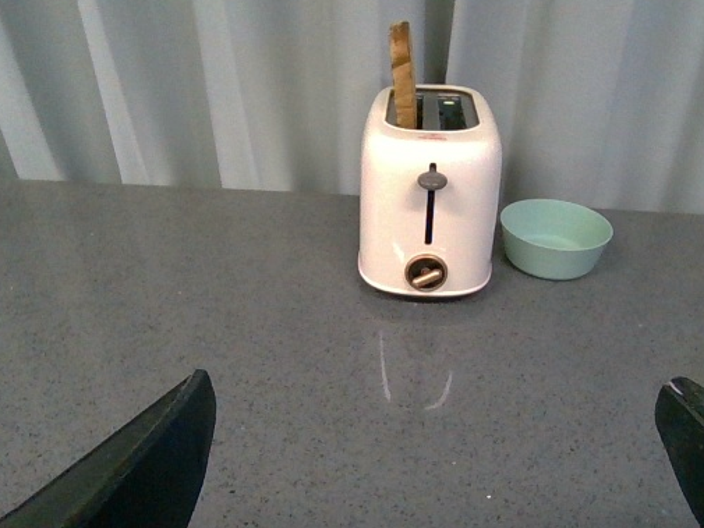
Query: Please tell me the depth of point (559, 431) as seen from the camera.
A) 40.4 cm
B) 78.4 cm
C) 20.8 cm
D) 10.7 cm
Result: A
Query: closer to camera: point (119, 265) or point (470, 226)?
A) point (119, 265)
B) point (470, 226)
Result: B
Query: Guess how far point (570, 318) is from the lens.
A) 52.8 cm
B) 21.7 cm
C) 33.8 cm
D) 13.9 cm
Result: A
Query: Is point (483, 277) farther from the camera than point (672, 413), or is it the other way around?
A) point (483, 277)
B) point (672, 413)
Result: A
Query: depth of point (423, 116)
A) 34.9 cm
B) 21.3 cm
C) 57.1 cm
Result: C
